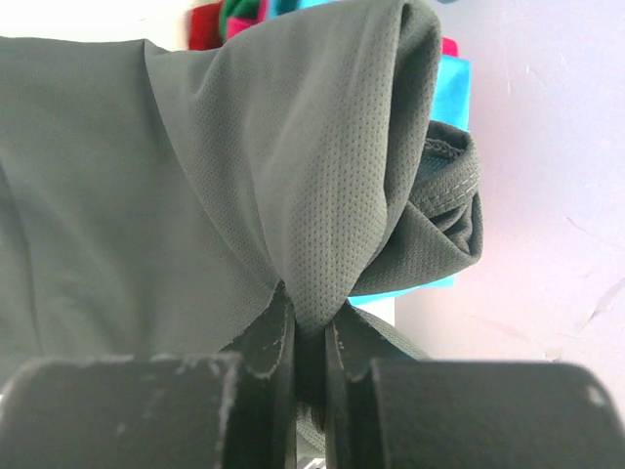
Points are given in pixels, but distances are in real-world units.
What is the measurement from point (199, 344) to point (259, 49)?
0.125m

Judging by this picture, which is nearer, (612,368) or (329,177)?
(329,177)

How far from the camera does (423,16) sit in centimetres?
10.7

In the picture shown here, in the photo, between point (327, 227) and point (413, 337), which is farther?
point (413, 337)

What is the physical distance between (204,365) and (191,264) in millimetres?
143

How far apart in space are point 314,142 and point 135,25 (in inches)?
8.68

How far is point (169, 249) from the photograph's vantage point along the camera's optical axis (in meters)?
0.172

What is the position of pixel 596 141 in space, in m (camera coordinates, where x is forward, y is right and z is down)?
(0.366, 0.279, -0.096)

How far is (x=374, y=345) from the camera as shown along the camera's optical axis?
8.2cm

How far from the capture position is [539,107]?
389mm

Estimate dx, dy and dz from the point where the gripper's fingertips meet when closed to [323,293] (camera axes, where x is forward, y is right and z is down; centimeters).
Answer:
(-5.0, 0.5, -0.3)

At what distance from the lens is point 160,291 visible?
0.172m

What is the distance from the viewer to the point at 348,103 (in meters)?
0.098

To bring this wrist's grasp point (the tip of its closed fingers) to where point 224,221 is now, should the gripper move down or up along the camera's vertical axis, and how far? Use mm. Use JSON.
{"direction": "up", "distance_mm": 25}

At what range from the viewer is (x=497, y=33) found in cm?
39.9

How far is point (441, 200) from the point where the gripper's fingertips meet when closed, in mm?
63

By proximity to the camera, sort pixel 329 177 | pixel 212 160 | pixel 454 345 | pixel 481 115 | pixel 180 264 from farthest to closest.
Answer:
pixel 454 345 > pixel 481 115 > pixel 180 264 > pixel 212 160 > pixel 329 177

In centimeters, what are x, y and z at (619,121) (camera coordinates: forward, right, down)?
(35.3, 29.1, -11.1)

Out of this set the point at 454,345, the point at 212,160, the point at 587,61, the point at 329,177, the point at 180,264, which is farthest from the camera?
the point at 454,345

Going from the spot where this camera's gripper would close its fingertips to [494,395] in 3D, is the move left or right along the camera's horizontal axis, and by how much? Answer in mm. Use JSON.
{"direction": "right", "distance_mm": 17}

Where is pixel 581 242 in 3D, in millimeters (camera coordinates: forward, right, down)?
(389, 281, 4)

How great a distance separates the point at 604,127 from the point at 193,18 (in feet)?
1.243

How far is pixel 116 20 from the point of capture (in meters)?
0.239

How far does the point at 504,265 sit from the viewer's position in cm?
44.0

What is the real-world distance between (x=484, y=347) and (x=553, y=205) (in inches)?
7.52

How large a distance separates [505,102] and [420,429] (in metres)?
0.458
